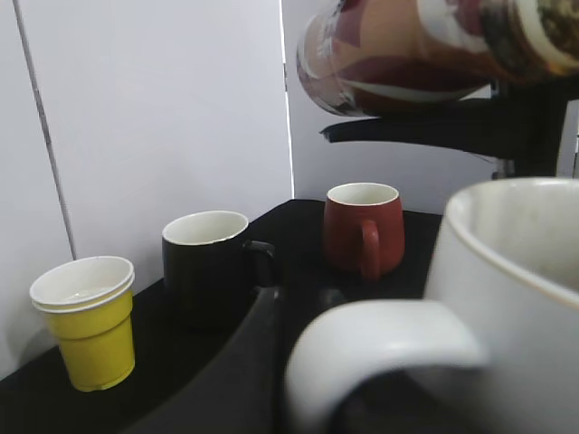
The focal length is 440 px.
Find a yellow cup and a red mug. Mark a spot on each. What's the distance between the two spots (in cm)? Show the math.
Yellow cup: pixel (86, 321), depth ≈ 32.4 cm
Red mug: pixel (364, 227), depth ≈ 47.2 cm
Offset across the image ≈ 23.3 cm
Depth offset = 47.2 - 32.4 = 14.8 cm
Total distance = √(offset across the image² + depth offset²) = √(23.3² + 14.8²) = 27.6 cm
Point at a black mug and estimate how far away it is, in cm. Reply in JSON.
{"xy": [209, 267], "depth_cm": 39.8}
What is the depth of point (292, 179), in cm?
78.9
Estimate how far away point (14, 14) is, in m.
0.354
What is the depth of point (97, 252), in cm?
43.8
